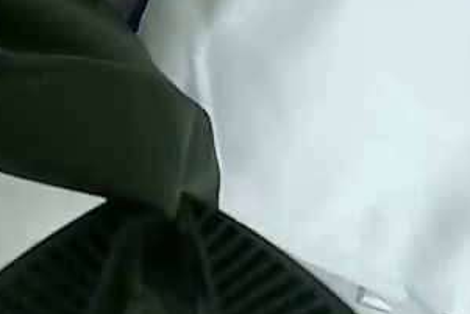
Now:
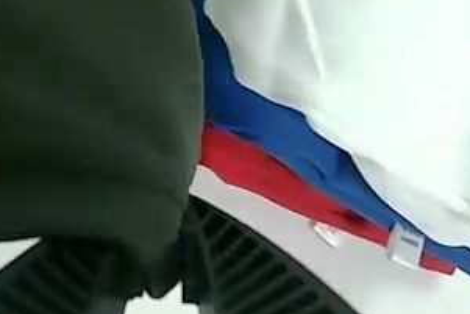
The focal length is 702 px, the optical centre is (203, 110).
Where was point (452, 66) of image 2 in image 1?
[411, 142]
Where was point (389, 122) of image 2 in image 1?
[310, 211]
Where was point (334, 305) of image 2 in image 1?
on the gripper
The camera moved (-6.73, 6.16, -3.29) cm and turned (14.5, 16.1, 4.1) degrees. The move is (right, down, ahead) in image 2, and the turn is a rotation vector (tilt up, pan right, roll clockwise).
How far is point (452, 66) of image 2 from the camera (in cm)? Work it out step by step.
In image 1: (411, 142)
Lens distortion: small
With the camera's turn undone = (411, 142) rotated by (-14.5, -16.1, -4.1) degrees = (220, 313)
Disparity in y = 313 - 66 = 247 px
Pixels from centre = 313 - 110 = 203 px
Depth = (focal length * move down - pixels from centre * move ahead) / disparity = (702 * 6.16 - 203 * (-3.29)) / 247 = (4324.32 - (-667.87)) / 247 = 4992.19 / 247 = 20.2 cm
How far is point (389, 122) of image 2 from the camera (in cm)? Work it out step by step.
In image 1: (310, 211)
Lens distortion: small
With the camera's turn undone = (310, 211) rotated by (-14.5, -16.1, -4.1) degrees = (125, 402)
Disparity in y = 402 - 122 = 280 px
Pixels from centre = 402 - 110 = 292 px
Depth = (focal length * move down - pixels from centre * move ahead) / disparity = (702 * 6.16 - 292 * (-3.29)) / 280 = (4324.32 - (-960.68)) / 280 = 5285 / 280 = 18.9 cm
